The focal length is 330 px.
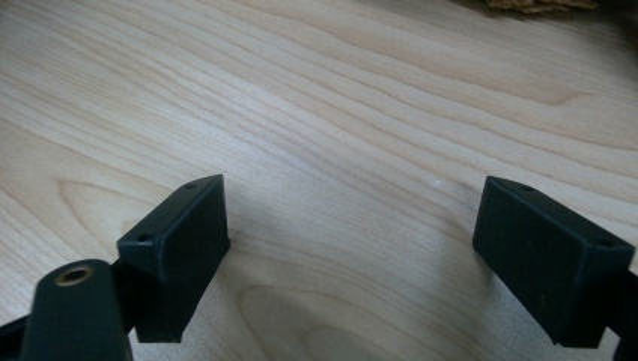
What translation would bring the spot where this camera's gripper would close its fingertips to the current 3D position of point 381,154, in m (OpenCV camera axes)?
(0.014, -0.018, 0.007)

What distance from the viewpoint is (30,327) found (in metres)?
0.048

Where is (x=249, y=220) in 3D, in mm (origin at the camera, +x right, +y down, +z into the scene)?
(-23, 13, 108)

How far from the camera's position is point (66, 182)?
114 mm

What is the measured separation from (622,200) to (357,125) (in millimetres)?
94

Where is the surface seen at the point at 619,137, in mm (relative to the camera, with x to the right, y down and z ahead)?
(114, -16, 122)

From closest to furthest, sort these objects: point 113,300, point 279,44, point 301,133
1. point 113,300
2. point 301,133
3. point 279,44

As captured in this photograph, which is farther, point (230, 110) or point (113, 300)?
point (230, 110)

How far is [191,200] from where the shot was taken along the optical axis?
7.5cm

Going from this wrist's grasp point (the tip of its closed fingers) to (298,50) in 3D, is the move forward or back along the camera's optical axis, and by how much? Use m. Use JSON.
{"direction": "forward", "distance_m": 0.032}

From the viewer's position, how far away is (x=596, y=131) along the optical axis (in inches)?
4.85

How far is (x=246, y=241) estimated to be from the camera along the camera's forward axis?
0.342ft

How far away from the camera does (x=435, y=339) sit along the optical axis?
0.091 metres

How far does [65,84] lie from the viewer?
0.136 metres

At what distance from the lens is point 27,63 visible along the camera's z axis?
0.142 meters

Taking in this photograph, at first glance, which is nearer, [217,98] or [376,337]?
[376,337]

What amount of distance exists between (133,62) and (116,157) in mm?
49

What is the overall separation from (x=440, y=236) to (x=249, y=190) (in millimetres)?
65

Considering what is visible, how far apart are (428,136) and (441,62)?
0.041 m

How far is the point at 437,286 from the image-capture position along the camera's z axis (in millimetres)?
98

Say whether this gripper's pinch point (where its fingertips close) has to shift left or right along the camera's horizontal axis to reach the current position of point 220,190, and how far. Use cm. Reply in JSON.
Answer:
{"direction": "left", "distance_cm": 3.5}

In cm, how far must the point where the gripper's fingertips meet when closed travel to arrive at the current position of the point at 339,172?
1.2

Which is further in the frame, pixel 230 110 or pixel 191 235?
pixel 230 110

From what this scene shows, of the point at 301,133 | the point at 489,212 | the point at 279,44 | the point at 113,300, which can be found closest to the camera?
the point at 113,300

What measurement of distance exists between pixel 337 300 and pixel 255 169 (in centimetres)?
5.3

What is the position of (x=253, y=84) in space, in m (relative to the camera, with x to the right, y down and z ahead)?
(-0.027, -0.040, 0.135)
